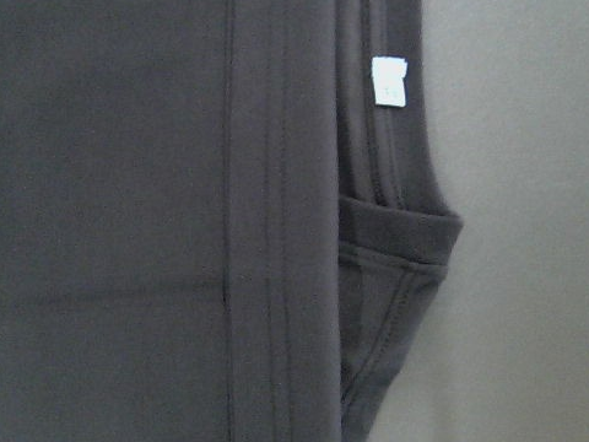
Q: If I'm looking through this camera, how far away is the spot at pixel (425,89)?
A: 9.1 in
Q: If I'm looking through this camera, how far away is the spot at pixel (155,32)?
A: 9.0 in
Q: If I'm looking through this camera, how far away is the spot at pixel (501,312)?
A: 8.9 in
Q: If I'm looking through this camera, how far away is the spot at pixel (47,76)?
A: 9.0 in
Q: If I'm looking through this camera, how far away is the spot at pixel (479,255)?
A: 8.9 in
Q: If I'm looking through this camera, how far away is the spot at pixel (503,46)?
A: 9.2 in
